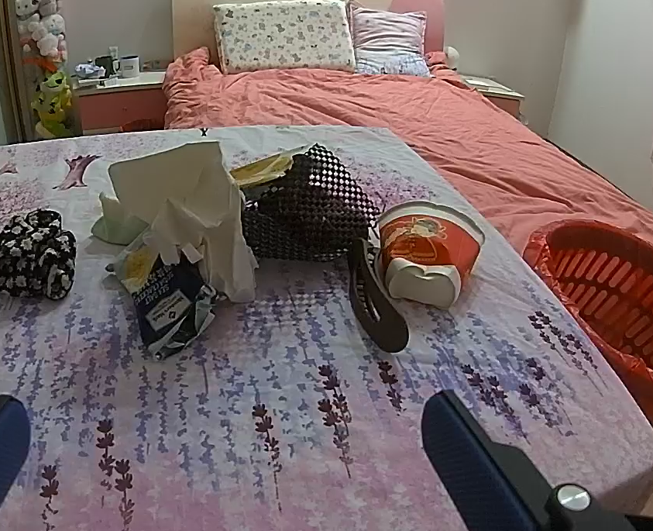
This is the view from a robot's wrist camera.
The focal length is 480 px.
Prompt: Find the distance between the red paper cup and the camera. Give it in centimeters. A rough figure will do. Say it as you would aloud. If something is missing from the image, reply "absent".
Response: Thirty-four centimetres

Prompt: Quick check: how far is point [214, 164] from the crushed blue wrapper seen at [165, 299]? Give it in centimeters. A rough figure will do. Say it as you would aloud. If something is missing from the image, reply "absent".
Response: Nine centimetres

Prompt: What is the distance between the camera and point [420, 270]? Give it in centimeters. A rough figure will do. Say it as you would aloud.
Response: Thirty-three centimetres

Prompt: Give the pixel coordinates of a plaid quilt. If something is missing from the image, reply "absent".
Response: absent

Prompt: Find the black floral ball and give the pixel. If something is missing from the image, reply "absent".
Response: [34, 256]

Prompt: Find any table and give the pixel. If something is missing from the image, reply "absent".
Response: [153, 461]

